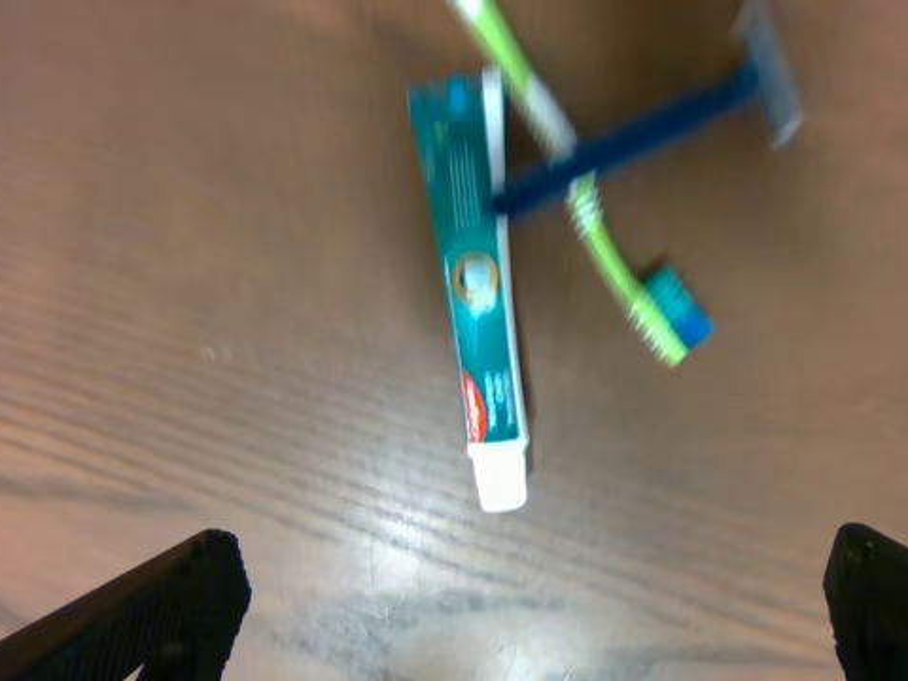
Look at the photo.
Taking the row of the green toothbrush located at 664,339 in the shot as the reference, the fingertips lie below it.
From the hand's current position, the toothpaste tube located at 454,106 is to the left.
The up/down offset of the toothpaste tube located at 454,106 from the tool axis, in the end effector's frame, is 0.052 metres up.
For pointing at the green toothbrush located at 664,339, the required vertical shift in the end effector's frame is down.
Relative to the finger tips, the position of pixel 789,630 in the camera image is lower.
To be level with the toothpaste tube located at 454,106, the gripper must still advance 0.156 metres.
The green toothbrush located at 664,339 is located 0.138 metres from the end effector's fingertips.
